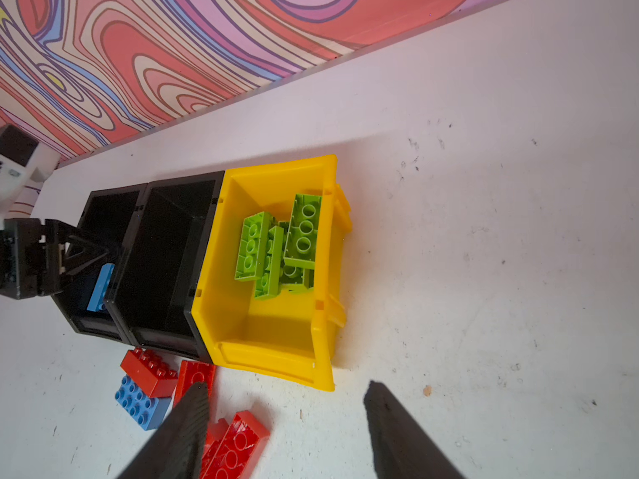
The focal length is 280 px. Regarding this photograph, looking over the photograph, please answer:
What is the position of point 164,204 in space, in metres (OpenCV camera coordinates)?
(-0.201, -0.042, 0.345)

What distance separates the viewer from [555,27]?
0.33 meters

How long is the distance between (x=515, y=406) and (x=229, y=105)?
505mm

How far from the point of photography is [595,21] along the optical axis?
1.047ft

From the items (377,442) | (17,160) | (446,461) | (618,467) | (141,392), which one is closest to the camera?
(446,461)

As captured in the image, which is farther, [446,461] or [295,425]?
[295,425]

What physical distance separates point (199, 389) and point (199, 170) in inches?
16.09

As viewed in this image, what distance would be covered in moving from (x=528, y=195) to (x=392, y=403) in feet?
0.86

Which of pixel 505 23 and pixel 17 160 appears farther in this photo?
pixel 505 23

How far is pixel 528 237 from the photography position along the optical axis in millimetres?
261

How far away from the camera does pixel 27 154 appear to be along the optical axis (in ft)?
0.82

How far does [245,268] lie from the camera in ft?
0.91

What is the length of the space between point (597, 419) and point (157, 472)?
10.72 inches

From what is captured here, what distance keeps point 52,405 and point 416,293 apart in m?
0.49

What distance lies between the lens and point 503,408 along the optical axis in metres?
0.22

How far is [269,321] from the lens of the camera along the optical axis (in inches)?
11.71

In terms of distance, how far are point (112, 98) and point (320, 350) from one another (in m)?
0.58

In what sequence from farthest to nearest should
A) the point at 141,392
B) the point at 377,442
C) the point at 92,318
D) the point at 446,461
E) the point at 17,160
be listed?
the point at 92,318
the point at 141,392
the point at 17,160
the point at 377,442
the point at 446,461

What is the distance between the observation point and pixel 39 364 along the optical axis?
0.39m

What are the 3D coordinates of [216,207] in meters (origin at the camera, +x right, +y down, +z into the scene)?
(-0.105, -0.030, 0.275)

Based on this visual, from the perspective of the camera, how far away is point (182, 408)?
75 mm

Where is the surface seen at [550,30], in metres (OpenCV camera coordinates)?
(0.243, -0.207, 0.332)

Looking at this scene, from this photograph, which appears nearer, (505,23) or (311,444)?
(311,444)
